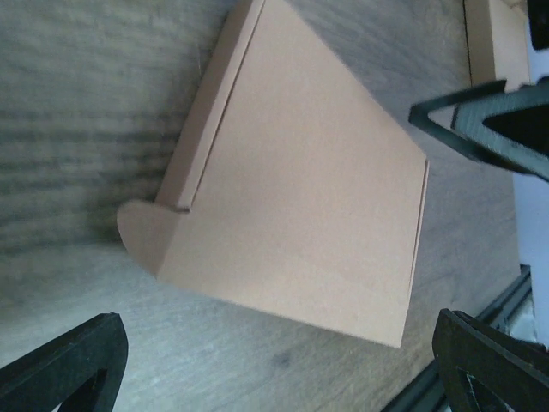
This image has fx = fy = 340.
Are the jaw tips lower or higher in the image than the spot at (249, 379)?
In the image, the jaw tips appear higher than the spot at (249, 379).

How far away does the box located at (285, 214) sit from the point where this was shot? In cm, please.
17.3 centimetres, roughly.

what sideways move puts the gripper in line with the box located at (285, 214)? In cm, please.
About 0.3 centimetres right, I think.

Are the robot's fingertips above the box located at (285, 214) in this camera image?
No.

